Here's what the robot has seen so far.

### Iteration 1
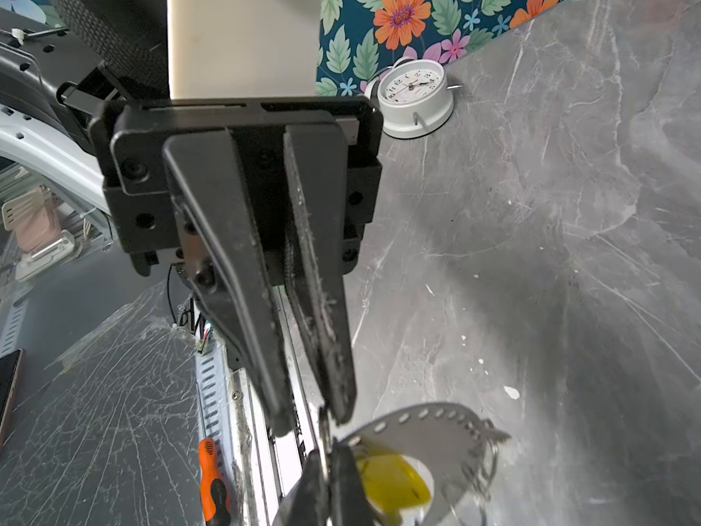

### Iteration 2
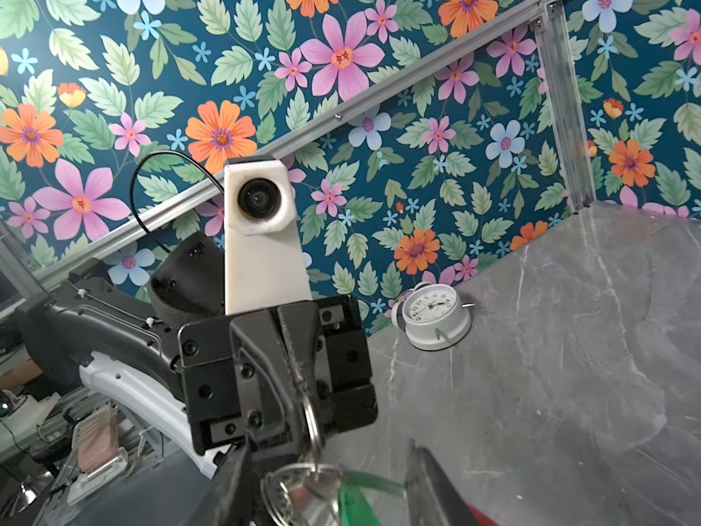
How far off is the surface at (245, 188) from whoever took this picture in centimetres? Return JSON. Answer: {"value_cm": 18.9}
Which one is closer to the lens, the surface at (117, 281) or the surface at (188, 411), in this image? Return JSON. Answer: {"value": "surface at (188, 411)"}
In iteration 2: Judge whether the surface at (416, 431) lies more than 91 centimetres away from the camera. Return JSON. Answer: {"value": false}
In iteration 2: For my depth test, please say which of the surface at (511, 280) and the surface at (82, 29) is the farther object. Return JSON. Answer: {"value": "surface at (511, 280)"}
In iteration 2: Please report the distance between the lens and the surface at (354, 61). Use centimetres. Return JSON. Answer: {"value_cm": 65.2}
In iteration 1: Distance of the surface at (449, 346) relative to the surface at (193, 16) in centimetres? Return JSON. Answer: {"value_cm": 34.8}
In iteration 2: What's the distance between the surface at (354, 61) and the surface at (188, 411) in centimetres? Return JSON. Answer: {"value_cm": 62.8}
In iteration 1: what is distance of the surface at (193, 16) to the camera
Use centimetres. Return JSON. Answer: {"value_cm": 10.4}
